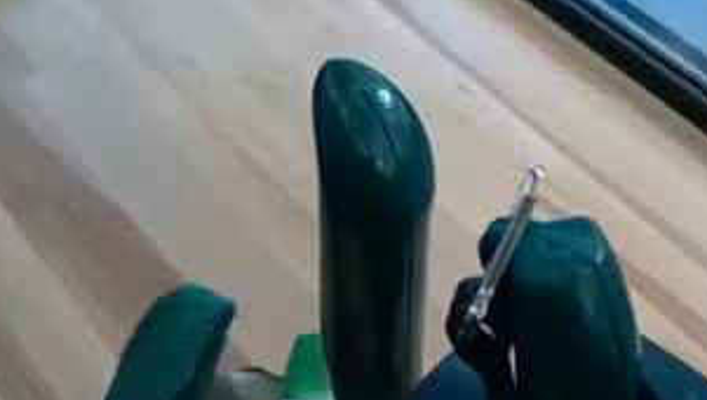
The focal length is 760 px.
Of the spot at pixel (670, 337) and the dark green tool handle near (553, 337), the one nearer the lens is the dark green tool handle near (553, 337).
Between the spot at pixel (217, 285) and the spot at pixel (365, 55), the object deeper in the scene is the spot at pixel (365, 55).
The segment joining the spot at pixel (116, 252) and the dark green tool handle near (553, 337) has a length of 34 cm.
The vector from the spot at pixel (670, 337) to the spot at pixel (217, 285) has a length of 23 cm.
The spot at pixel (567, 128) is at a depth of 47 cm.
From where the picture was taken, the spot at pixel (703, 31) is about 212 cm away.
